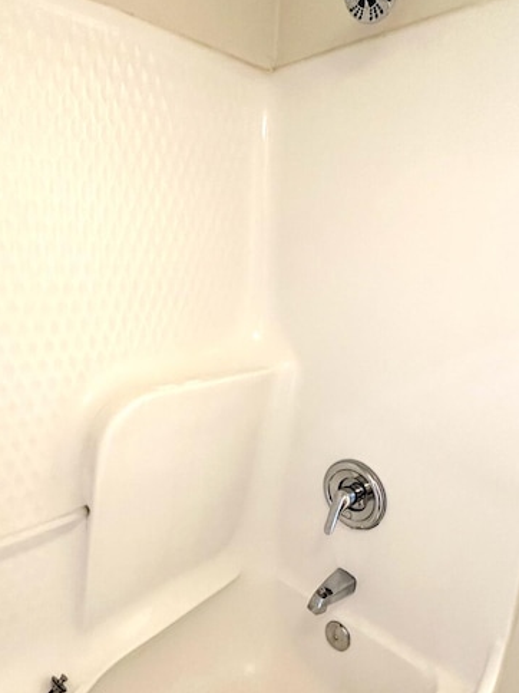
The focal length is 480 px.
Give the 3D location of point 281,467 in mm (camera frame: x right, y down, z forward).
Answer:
(57, 347, 1355)

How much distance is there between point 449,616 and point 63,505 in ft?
2.91

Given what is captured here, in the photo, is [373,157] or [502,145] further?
[373,157]

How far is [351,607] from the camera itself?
1231mm

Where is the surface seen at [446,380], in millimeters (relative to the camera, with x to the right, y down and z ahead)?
(389, 79, 1054)

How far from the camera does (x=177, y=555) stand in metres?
1.20

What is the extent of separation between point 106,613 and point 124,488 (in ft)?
1.09

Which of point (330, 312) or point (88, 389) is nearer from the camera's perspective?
point (88, 389)

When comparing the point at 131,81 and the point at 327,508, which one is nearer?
the point at 131,81

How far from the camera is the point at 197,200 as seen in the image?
1173mm

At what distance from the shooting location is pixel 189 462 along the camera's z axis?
113 cm

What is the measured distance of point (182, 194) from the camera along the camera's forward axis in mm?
1138

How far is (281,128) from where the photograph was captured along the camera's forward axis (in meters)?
1.29

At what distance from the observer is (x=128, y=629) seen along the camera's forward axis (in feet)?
3.62

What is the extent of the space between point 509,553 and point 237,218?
3.21 ft

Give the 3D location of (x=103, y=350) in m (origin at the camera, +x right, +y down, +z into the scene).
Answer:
(-0.34, 0.01, 1.03)

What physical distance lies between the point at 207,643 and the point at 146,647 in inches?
8.5

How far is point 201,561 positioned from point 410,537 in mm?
559

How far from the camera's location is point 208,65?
1153 millimetres

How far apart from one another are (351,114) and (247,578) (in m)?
1.24

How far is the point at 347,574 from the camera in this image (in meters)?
1.23
